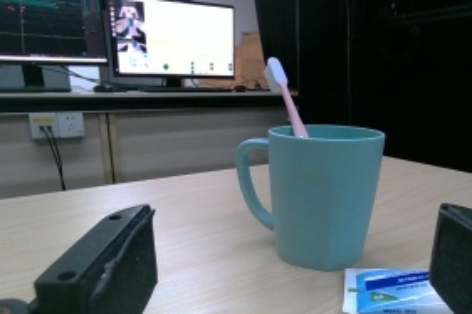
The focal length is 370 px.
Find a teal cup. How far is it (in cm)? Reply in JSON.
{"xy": [325, 165], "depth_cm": 24.5}
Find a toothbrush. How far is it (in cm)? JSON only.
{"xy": [276, 74], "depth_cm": 32.1}
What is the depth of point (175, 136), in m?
1.55
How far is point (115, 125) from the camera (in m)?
1.40
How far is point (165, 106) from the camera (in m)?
1.24
